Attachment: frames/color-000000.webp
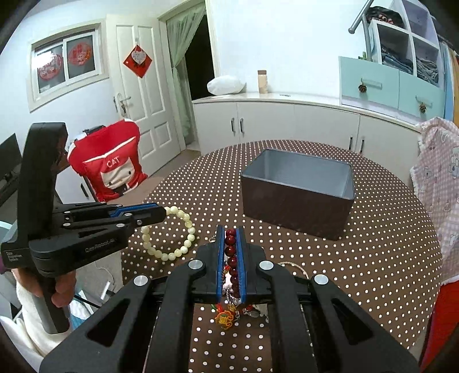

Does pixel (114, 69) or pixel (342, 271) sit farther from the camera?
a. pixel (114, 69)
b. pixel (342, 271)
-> a
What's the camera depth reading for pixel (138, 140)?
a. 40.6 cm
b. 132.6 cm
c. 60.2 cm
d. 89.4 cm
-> d
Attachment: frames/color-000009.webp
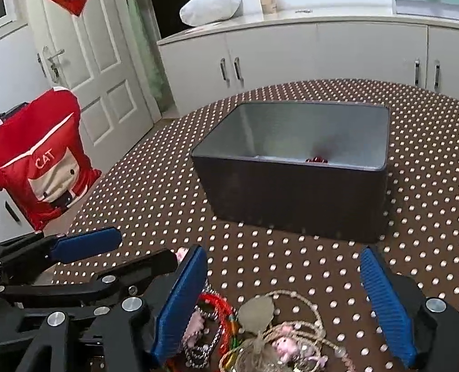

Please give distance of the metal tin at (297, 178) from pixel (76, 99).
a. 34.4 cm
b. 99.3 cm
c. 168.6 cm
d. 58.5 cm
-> b
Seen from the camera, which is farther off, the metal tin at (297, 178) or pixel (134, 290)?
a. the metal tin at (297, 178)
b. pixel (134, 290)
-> a
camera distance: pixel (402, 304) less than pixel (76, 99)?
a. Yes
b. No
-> a
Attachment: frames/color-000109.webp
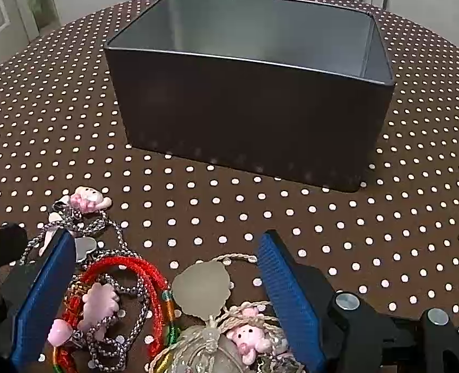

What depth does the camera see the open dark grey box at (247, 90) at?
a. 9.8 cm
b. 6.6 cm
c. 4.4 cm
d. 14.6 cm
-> d
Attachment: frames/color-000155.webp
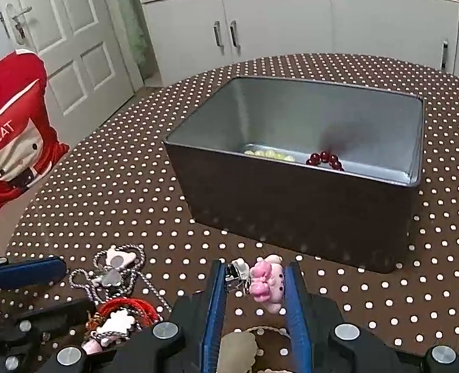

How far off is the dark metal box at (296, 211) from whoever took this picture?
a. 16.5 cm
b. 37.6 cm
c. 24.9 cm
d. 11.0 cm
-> a
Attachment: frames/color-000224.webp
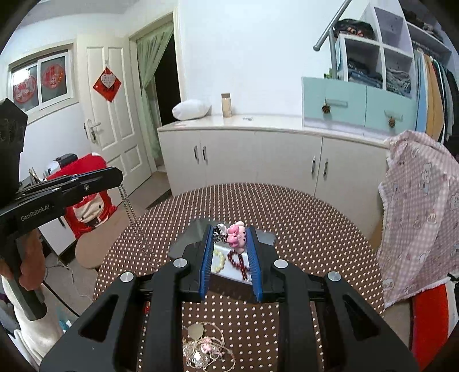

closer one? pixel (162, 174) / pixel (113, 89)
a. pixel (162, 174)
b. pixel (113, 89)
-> b
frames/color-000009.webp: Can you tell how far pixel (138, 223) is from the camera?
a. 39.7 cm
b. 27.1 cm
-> b
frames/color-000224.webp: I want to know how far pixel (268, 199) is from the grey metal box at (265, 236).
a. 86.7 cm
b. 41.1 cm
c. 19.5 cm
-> c
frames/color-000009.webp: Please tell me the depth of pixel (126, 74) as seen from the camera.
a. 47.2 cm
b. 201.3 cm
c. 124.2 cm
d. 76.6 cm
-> b
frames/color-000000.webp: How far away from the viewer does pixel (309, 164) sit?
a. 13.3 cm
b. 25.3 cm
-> b
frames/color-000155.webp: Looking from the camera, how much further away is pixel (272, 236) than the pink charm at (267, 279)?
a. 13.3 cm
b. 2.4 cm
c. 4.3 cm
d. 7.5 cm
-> d
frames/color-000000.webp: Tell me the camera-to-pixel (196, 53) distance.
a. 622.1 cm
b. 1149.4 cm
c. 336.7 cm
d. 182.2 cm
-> d
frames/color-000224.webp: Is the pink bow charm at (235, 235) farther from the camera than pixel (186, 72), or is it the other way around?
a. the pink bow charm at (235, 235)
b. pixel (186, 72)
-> b
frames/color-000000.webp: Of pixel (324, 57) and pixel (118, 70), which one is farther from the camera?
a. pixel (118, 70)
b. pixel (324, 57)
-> a
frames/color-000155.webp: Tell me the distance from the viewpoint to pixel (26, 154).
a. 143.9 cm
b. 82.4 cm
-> b
